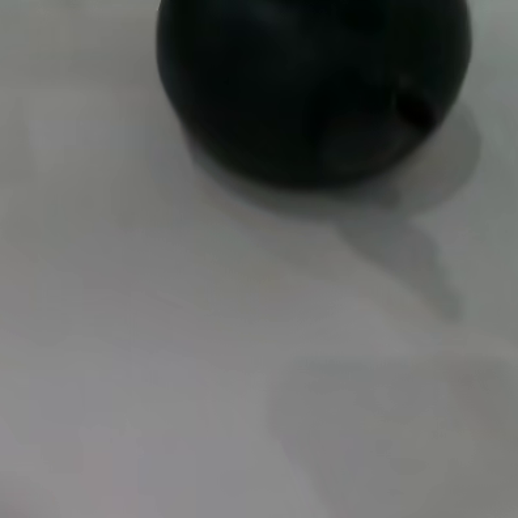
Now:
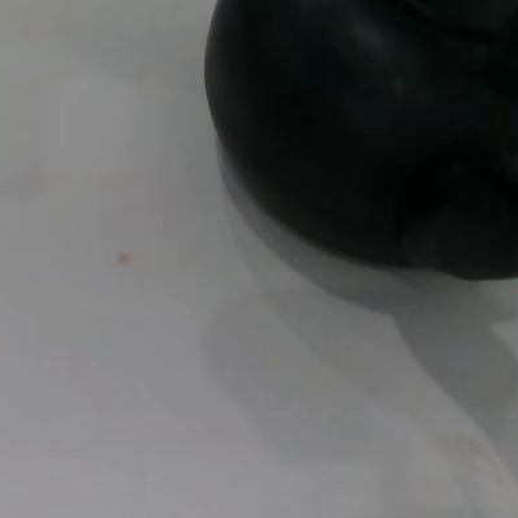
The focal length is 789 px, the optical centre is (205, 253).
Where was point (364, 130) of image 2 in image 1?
[273, 78]
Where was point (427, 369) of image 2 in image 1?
[363, 254]
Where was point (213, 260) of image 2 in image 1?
[191, 206]
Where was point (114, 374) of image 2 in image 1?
[128, 292]
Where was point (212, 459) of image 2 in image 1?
[209, 336]
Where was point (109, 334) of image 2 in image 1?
[120, 266]
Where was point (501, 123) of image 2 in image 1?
[365, 53]
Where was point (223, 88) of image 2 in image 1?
[173, 75]
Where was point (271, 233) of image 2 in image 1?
[232, 180]
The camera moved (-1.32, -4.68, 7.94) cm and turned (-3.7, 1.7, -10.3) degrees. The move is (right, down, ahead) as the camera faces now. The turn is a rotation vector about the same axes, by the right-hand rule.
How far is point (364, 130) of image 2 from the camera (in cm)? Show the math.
Same point in image 1: (273, 78)
Lens distortion: small
With the camera's turn undone = (273, 78) rotated by (3.7, -1.7, 10.3) degrees = (286, 38)
Parallax in y = 38 - 130 = -92 px
Pixels from centre = 38 - 253 = -215 px
Depth = (focal length * move down - pixels from centre * move ahead) / parallax = (789 * (-4.68) - (-215) * 7.94) / (-92) = (-3692.52 - (-1707.1)) / (-92) = -1985.42 / (-92) = 21.6 cm
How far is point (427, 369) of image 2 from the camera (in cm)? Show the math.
Same point in image 1: (363, 254)
Lens distortion: small
With the camera's turn undone = (363, 254) rotated by (3.7, -1.7, 10.3) degrees = (341, 229)
Parallax in y = 229 - 369 = -140 px
Pixels from centre = 229 - 253 = -24 px
Depth = (focal length * move down - pixels from centre * move ahead) / parallax = (789 * (-4.68) - (-24) * 7.94) / (-140) = (-3692.52 - (-190.56)) / (-140) = -3501.96 / (-140) = 25.0 cm
